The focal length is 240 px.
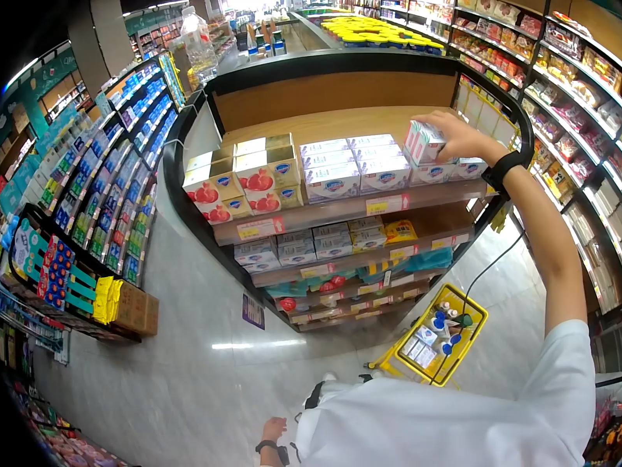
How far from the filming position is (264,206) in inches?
17.26

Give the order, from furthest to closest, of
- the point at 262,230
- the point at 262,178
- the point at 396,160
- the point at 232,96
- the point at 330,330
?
the point at 330,330
the point at 232,96
the point at 262,230
the point at 396,160
the point at 262,178

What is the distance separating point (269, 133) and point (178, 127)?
0.28m

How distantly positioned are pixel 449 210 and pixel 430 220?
8.7cm

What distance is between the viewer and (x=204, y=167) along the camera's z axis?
1.214 ft

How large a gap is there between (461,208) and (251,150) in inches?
28.24

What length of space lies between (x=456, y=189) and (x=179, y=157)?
584 mm

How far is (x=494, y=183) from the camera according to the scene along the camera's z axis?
0.998 ft

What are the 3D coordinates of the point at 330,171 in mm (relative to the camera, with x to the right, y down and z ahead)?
(34, -111, 414)

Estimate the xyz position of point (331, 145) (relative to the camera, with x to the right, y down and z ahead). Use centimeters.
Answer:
(3.8, -17.6, 45.2)

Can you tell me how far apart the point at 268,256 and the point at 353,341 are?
103.8 centimetres

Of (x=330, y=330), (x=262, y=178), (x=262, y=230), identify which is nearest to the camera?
(x=262, y=178)

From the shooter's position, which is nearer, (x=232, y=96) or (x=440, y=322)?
(x=232, y=96)

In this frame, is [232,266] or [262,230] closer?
[262,230]

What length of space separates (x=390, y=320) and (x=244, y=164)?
1.34m

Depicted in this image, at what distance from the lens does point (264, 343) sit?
1375mm

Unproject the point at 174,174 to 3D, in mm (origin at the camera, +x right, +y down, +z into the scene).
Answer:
(-232, -99, 348)

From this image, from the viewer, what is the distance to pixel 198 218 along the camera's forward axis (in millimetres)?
421

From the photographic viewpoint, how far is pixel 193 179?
1.187 feet

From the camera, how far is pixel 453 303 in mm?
954

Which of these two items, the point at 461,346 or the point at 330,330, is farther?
the point at 330,330

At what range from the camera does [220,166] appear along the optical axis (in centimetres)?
36.5

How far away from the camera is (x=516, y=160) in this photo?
0.793 ft
